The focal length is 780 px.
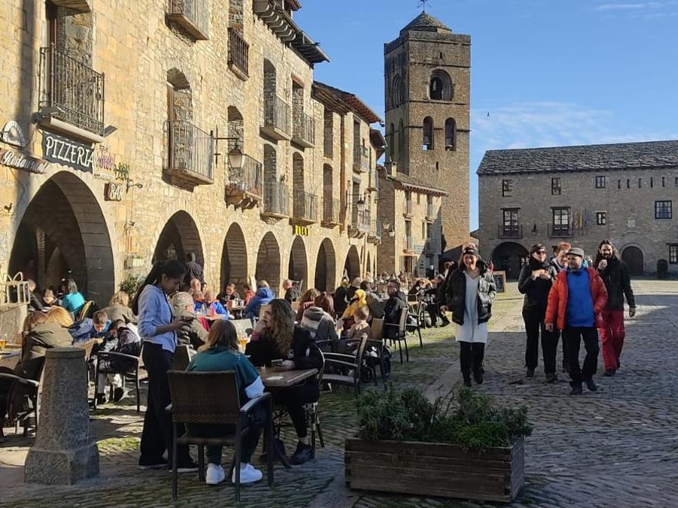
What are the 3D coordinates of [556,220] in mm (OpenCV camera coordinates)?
(16586, -2588, 59549)

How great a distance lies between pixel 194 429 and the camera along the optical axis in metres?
5.06

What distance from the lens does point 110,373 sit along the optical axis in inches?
331

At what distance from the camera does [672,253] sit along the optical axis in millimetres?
57045

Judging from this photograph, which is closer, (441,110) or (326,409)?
(326,409)

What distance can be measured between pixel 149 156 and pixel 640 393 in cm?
898

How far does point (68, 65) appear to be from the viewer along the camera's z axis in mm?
11032

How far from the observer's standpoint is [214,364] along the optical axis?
524cm

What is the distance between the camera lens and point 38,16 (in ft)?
34.3

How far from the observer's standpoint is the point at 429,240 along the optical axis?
52.1 meters

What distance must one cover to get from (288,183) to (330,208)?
482 cm

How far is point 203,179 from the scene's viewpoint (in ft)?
50.9

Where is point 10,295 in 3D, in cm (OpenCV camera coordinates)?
(-434, 55, 1043)

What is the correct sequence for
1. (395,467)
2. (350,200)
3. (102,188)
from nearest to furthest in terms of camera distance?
(395,467) < (102,188) < (350,200)

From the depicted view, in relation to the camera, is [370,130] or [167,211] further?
[370,130]

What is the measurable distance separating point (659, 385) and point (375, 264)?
3078cm

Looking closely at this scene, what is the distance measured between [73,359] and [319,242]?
21671mm

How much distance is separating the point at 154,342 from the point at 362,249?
28.6 metres

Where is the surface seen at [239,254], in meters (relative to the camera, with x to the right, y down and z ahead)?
(-2.51, 0.02, 19.87)

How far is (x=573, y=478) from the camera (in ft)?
17.5

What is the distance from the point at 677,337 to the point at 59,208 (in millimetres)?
11740

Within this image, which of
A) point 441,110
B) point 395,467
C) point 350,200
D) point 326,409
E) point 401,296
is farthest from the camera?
point 441,110

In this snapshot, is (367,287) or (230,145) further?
(230,145)
